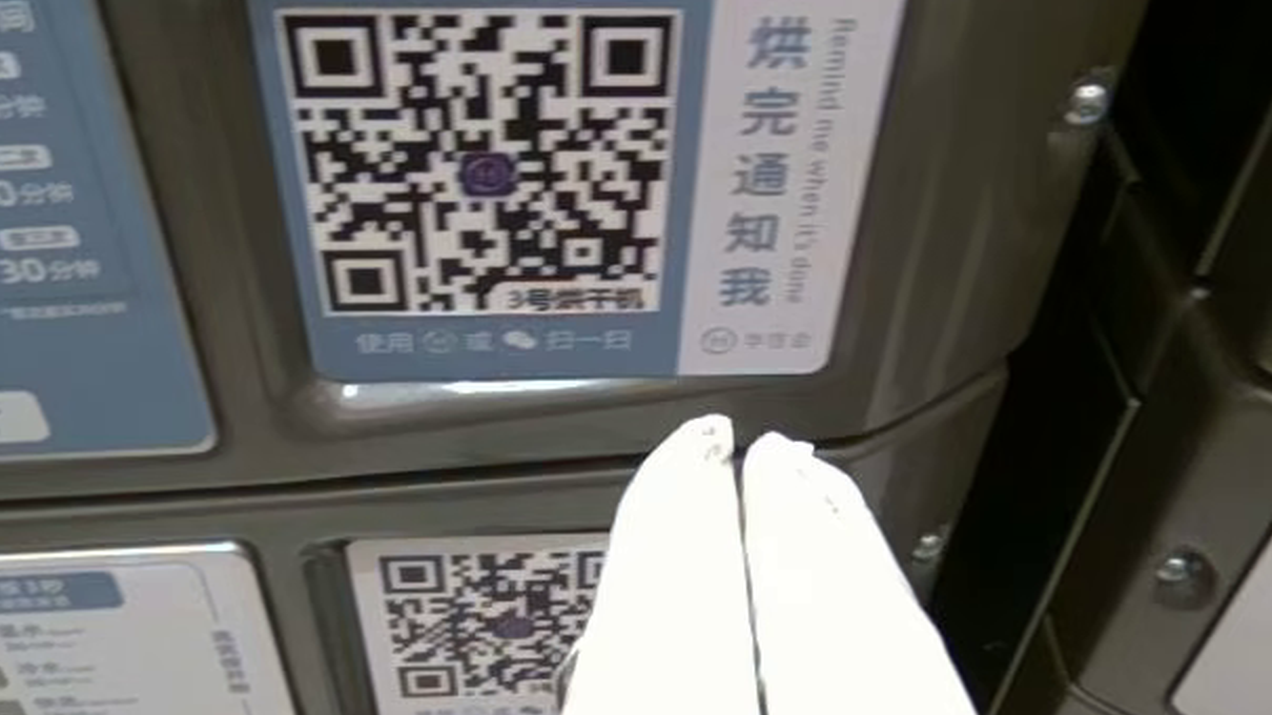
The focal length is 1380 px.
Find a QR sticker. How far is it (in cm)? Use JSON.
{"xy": [484, 118], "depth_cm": 22.2}
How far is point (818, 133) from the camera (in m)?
0.229
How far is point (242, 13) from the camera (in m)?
0.203
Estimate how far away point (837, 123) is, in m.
0.228
